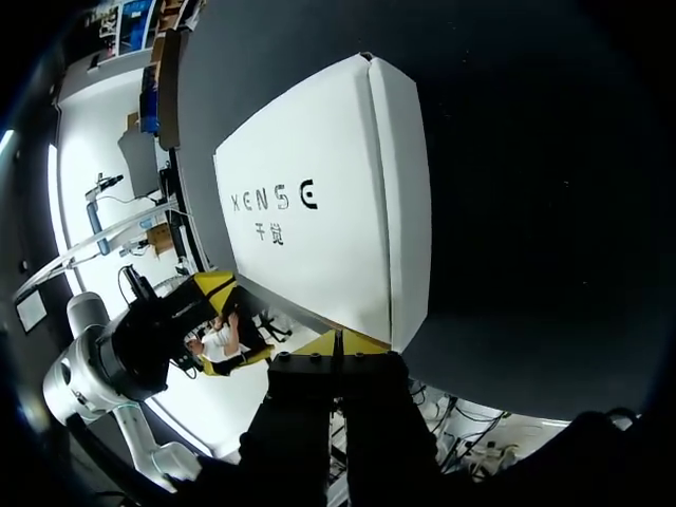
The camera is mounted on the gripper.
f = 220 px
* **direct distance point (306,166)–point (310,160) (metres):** 0.004
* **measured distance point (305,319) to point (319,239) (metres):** 0.170
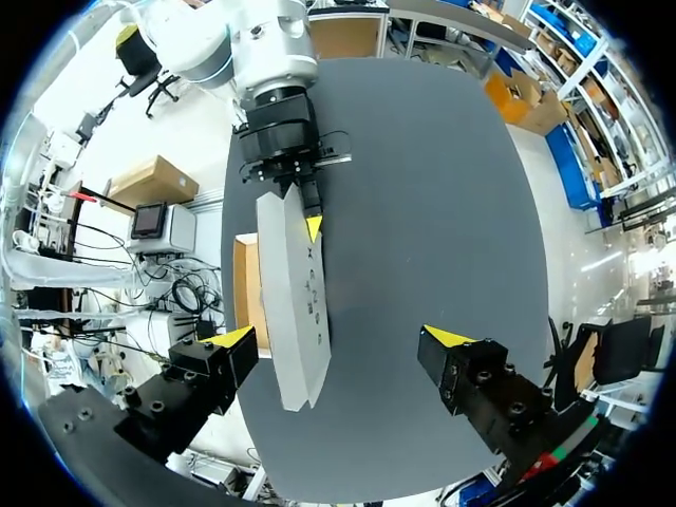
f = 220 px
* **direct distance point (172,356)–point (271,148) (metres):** 0.169
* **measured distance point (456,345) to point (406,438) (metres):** 0.411
